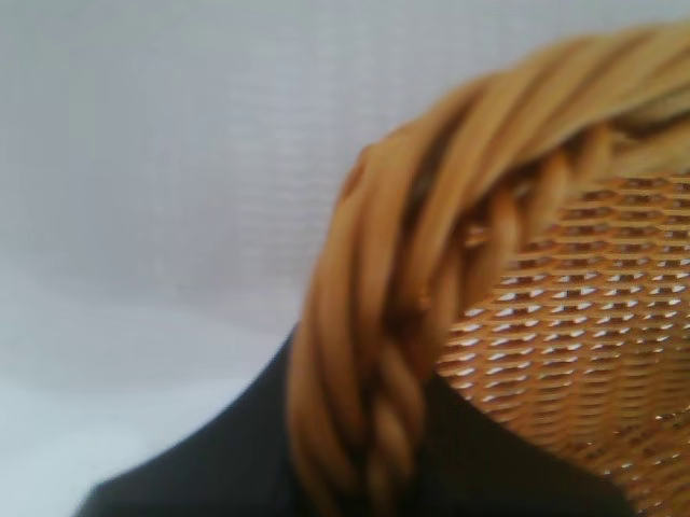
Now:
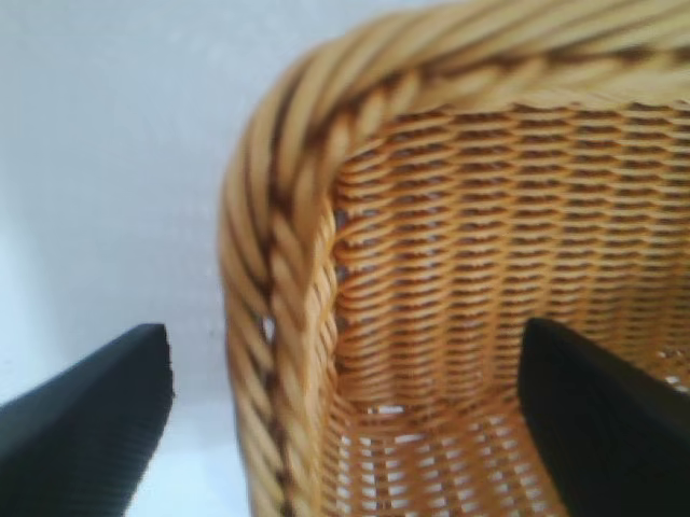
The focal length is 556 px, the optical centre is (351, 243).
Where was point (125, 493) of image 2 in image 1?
on the gripper
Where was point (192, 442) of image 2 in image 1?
[119, 413]
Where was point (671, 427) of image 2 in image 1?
on the gripper
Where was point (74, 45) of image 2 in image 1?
out of view
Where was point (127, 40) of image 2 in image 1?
out of view
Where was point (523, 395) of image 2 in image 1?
on the gripper
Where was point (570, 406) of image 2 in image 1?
on the gripper
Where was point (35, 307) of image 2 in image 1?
out of view
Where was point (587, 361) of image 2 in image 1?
on the gripper
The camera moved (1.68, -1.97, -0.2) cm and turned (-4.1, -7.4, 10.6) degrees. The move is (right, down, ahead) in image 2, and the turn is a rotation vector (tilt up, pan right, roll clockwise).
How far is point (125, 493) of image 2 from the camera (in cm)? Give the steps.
Match in image 1: it moves with the camera, so can't triangulate
Depth: about 10.2 cm
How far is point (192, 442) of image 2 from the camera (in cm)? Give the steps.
Match in image 1: (119, 413)
Lens distortion: small
With the camera's turn undone = (119, 413) rotated by (4.1, 7.4, -10.6) degrees = (232, 395)
Disparity in y = 395 - 442 = -47 px
Pixels from centre = 395 - 243 = 152 px
Depth = (focal length * move down - pixels from centre * move ahead) / disparity = (556 * (-1.97) - 152 * (-0.2)) / (-47) = (-1095.32 - (-30.4)) / (-47) = -1064.92 / (-47) = 22.7 cm
